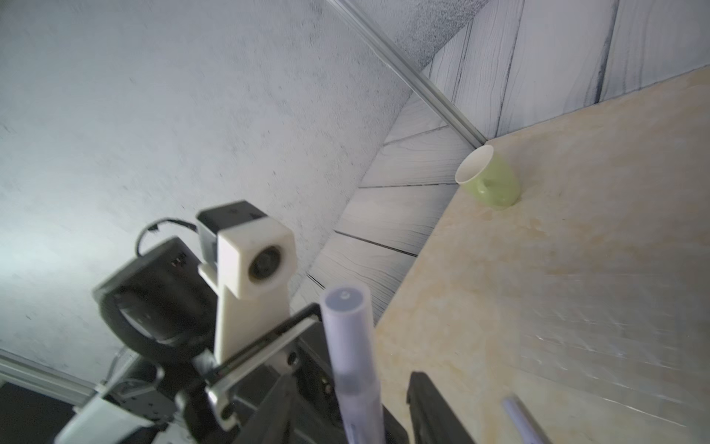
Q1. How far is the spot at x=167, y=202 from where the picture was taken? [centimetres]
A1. Roughly 53.1 cm from the viewpoint.

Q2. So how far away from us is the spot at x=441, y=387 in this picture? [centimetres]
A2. Somewhere near 38.9 cm.

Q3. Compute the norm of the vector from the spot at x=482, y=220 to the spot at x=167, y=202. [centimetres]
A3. Roughly 66.2 cm.

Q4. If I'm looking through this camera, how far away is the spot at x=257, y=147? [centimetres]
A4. That's 57.3 cm.

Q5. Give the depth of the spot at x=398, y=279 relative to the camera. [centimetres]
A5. It's about 69.0 cm away.

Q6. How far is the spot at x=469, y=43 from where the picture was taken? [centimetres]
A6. Roughly 50.2 cm from the viewpoint.

